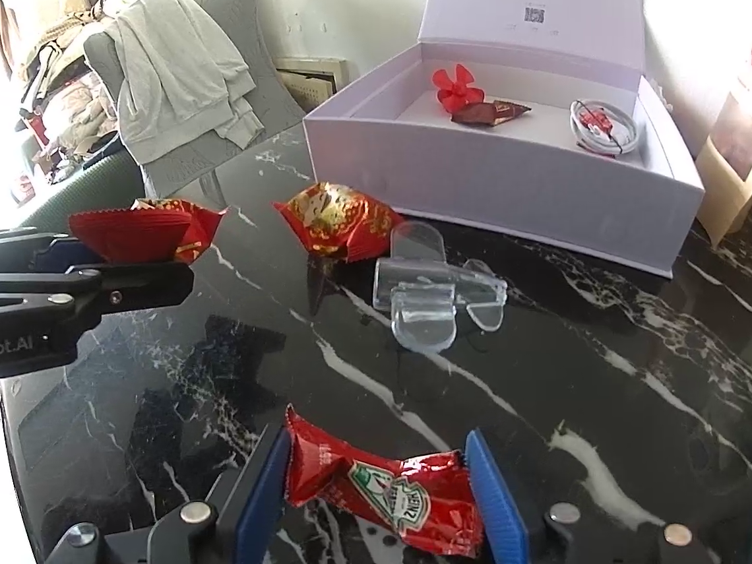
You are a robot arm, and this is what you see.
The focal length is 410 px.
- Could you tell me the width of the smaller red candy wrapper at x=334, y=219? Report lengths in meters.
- About 0.038 meters.
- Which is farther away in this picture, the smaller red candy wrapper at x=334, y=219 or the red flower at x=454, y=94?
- Probably the red flower.
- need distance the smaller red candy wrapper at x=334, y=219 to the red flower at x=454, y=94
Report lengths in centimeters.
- Close to 20.9 centimeters.
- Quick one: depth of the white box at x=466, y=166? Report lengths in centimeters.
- Approximately 19.4 centimeters.
